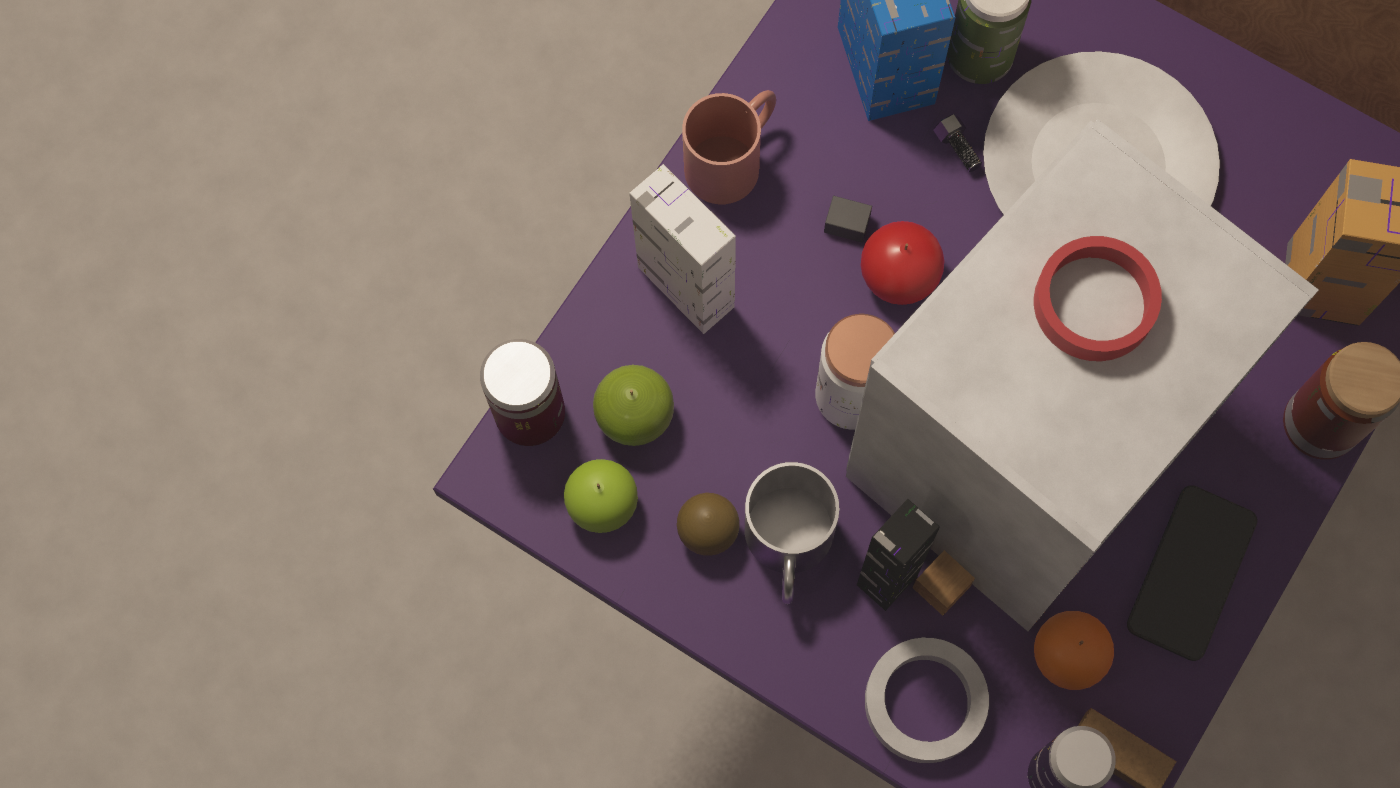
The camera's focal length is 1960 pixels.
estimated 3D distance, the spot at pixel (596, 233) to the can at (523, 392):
3.6 feet
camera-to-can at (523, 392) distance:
5.6 feet
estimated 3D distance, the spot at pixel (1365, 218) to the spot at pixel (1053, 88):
1.2 feet
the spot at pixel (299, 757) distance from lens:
8.4 feet
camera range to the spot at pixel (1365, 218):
5.5 feet
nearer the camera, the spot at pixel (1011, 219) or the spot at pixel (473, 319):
the spot at pixel (1011, 219)
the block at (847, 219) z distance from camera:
6.1 feet
